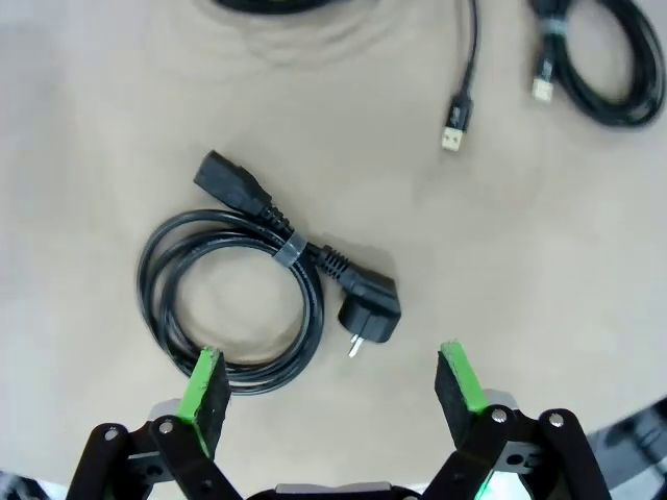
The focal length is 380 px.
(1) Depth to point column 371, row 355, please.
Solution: 10.5 inches
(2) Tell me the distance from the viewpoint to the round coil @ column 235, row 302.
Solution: 9.7 inches
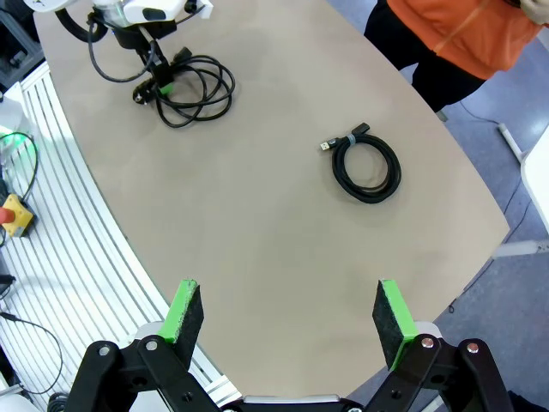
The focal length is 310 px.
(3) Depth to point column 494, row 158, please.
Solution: 59.8 inches
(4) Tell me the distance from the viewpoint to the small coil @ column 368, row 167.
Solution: 20.4 inches
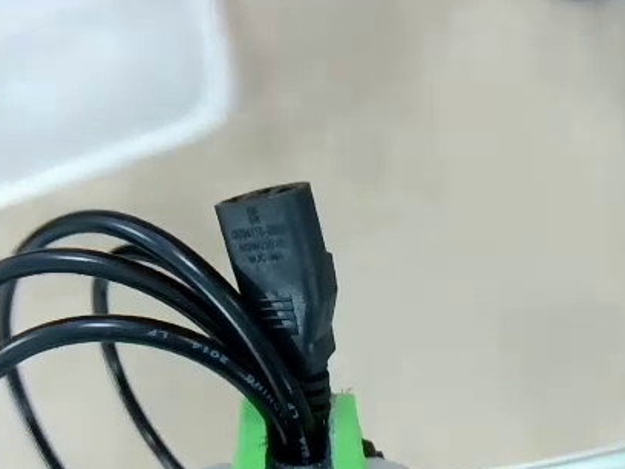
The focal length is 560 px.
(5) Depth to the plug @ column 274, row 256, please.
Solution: 5.1 inches
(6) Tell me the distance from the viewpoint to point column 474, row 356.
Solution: 17.9 inches
